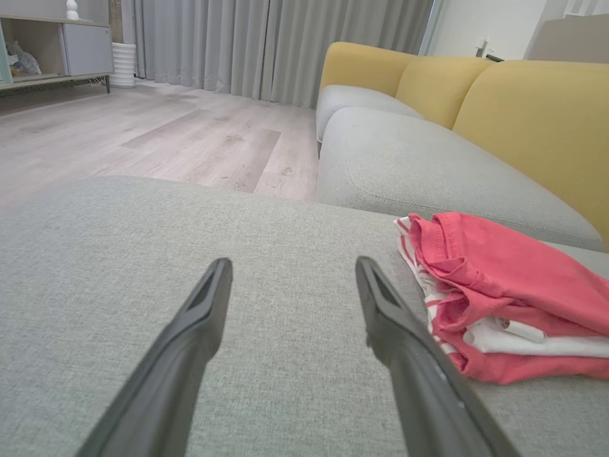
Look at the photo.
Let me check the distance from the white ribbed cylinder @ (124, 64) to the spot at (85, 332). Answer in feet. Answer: 10.4 feet
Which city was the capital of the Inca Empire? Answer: Cusco
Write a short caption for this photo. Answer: An open gripper over a grey cushioned seat with folded red and white fabric beside it.
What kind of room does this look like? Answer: A living room
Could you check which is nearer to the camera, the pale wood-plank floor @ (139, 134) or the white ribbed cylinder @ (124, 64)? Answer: the pale wood-plank floor
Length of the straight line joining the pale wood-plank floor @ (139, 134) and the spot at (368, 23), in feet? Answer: 8.4 feet
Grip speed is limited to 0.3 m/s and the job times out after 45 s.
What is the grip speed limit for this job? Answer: 0.3 m/s
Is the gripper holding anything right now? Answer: No, it's empty
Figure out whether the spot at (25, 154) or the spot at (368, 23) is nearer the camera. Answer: the spot at (25, 154)
